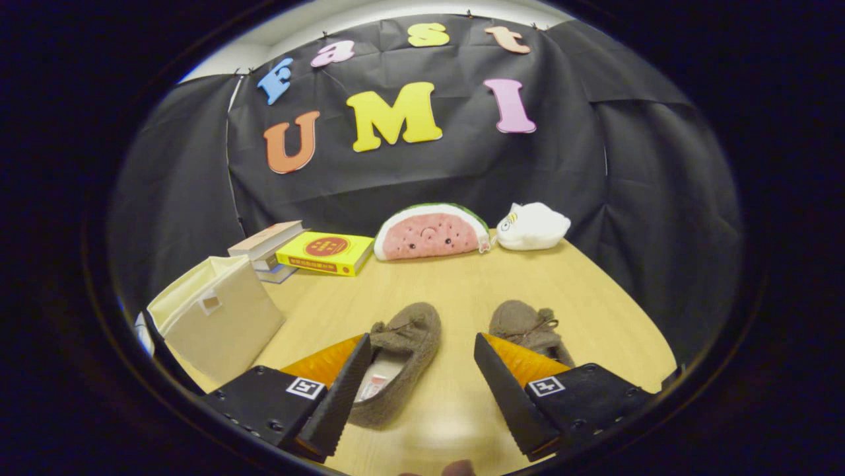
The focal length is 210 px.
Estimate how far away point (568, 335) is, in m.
0.248
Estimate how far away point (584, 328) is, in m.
0.249
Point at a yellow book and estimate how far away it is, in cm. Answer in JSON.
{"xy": [325, 253], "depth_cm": 53.4}
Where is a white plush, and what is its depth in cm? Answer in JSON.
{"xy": [531, 227], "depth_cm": 49.1}
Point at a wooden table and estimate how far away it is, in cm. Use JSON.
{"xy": [462, 284], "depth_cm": 43.5}
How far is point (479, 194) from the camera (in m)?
0.807
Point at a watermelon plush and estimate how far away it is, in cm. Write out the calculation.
Location: (430, 233)
Opposite edges: (377, 236), (483, 226)
Span in the image = sqrt((483 - 377)^2 + (236 - 226)^2) = 106 px
True span: about 28.4 cm
Depth = focal length * true span / span in the image = 210 * 28.4 / 106 = 56.3 cm
